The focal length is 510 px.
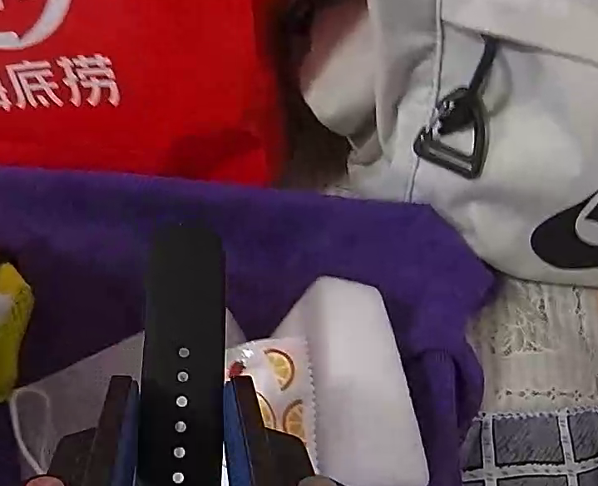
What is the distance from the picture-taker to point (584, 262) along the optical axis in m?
0.23

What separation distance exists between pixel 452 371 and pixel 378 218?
82 millimetres

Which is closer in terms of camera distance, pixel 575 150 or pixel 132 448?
pixel 132 448

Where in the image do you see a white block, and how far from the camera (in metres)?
(360, 387), 0.164 metres

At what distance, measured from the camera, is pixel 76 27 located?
19.8 centimetres

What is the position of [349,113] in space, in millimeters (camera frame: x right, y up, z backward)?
(27, 63, -247)

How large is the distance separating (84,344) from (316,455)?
12.7cm

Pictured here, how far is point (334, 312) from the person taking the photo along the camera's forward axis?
0.599ft

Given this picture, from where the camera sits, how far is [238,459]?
0.299 ft

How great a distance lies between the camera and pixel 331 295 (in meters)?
0.19

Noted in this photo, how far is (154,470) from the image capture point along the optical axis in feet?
0.34

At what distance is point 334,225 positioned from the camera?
0.24 m

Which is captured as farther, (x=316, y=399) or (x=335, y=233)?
(x=335, y=233)

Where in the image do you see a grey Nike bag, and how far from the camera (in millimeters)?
(585, 129), 195 millimeters

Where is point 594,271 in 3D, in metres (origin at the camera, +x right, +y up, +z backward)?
(0.157, -0.013, -0.237)

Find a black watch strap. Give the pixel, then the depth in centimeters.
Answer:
(181, 329), 12.4 centimeters

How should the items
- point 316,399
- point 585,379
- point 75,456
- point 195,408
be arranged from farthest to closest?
point 585,379 > point 316,399 > point 195,408 > point 75,456

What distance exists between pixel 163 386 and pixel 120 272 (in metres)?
0.15

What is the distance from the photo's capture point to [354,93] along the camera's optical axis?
0.24 meters

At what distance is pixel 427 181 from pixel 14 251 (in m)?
0.22
